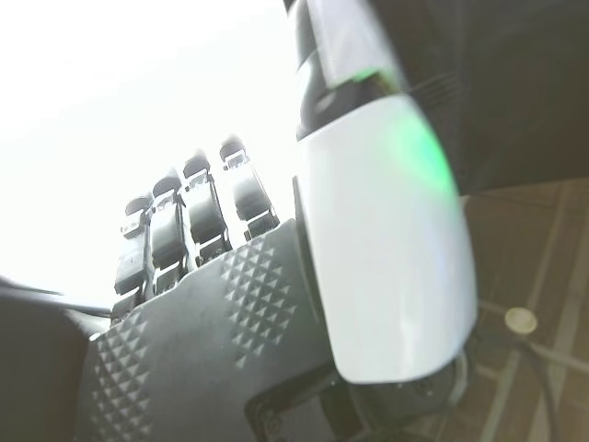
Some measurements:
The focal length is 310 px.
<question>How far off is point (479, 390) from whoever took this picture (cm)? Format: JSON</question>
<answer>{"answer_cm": 164.1}</answer>
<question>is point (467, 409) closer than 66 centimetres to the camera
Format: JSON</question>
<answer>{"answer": false}</answer>
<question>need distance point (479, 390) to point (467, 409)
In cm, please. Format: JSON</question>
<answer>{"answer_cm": 11.9}</answer>
